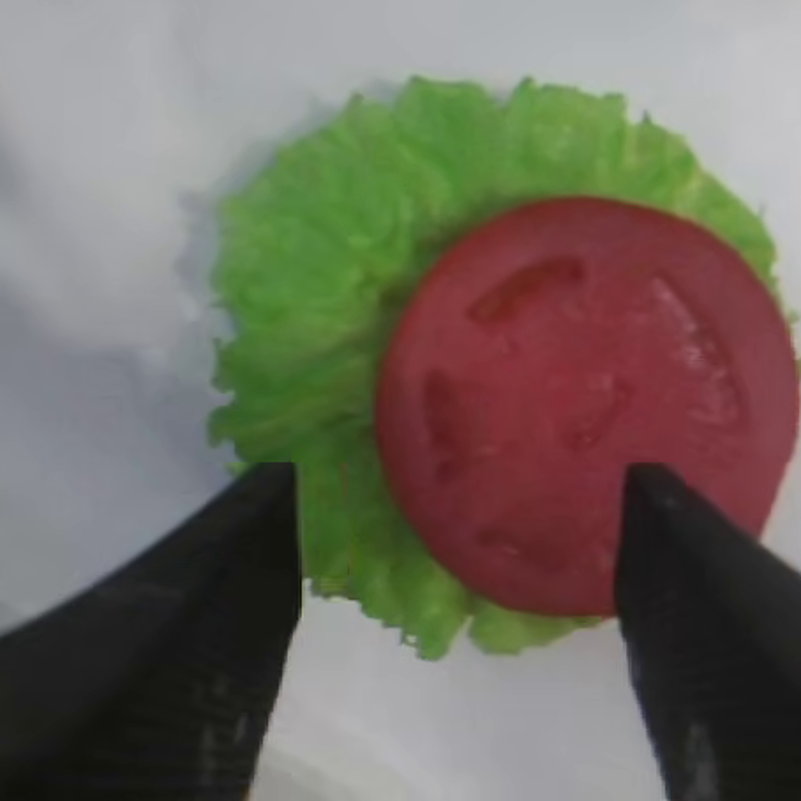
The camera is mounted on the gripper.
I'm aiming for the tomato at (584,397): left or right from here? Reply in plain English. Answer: The tomato at (584,397) lies to the gripper's right.
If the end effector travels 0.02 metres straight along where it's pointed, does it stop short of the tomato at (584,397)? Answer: yep
